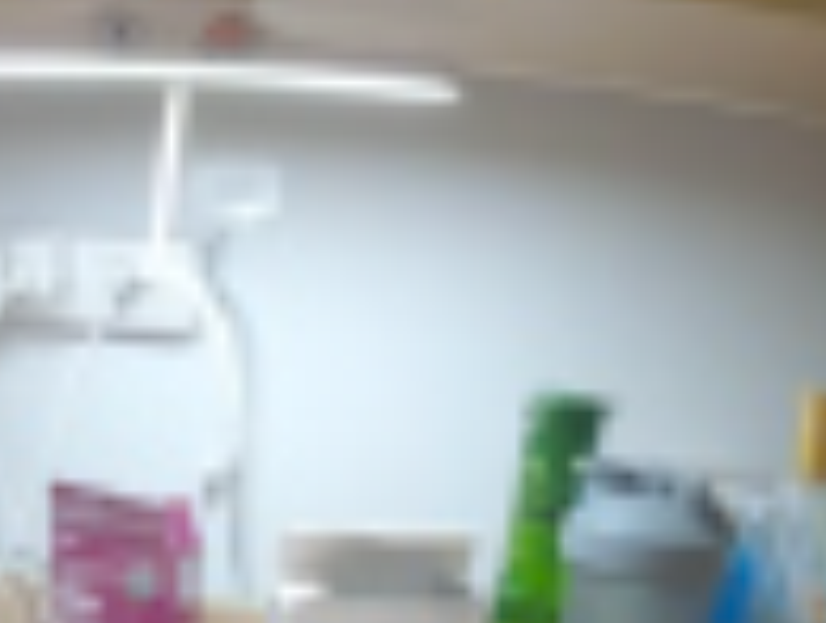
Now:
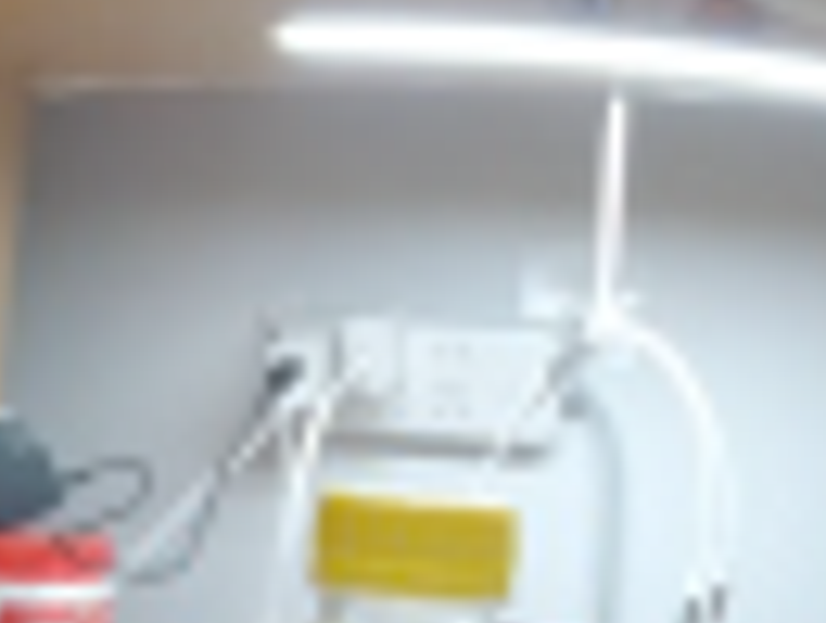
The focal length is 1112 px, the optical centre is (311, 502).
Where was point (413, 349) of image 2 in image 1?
[78, 257]
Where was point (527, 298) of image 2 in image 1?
[178, 212]
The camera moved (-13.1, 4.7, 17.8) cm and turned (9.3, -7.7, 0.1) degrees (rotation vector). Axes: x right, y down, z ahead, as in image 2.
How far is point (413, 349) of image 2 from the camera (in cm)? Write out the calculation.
In image 1: (78, 257)
Lens distortion: small
Corrected for the turn = (78, 257) rotated by (-9.3, 7.7, -0.1) degrees = (234, 445)
Parallax in x = 234 - 413 = -179 px
Pixels from centre = 234 - 311 = -77 px
Depth = (focal length * move right - pixels from centre * move ahead) / parallax = (1112 * (-13.1) - (-77) * 17.8) / (-179) = (-14567.2 - (-1370.6)) / (-179) = -13196.6 / (-179) = 73.7 cm
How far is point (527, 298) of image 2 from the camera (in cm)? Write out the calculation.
In image 1: (178, 212)
Lens distortion: too large to triangulate
Depth ~ 71.9 cm
